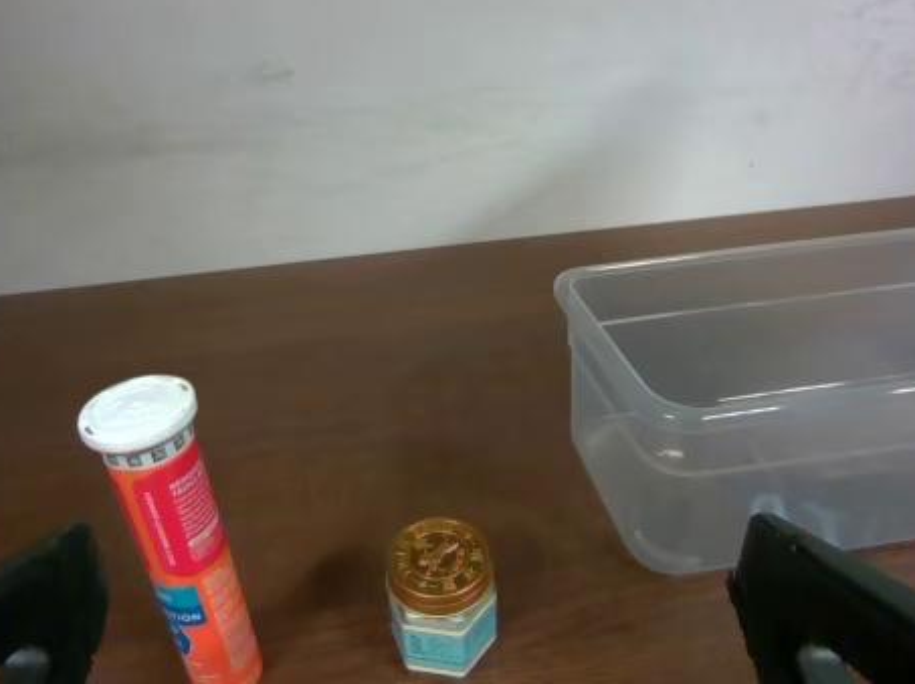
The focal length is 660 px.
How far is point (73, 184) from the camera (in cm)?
56.5
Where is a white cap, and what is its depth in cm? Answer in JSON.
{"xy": [138, 412], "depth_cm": 19.7}
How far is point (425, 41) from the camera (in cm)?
54.7
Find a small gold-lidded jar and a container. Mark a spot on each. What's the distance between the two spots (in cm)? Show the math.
Small gold-lidded jar: pixel (439, 553), depth ≈ 24.7 cm
Container: pixel (831, 430), depth ≈ 26.0 cm
Difference across the image ≈ 16.3 cm
Depth difference = 26.0 - 24.7 = 1.3 cm
Total distance = √(difference across the image² + depth difference²) = √(16.3² + 1.3²) = 16.4 cm
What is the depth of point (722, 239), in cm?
61.1
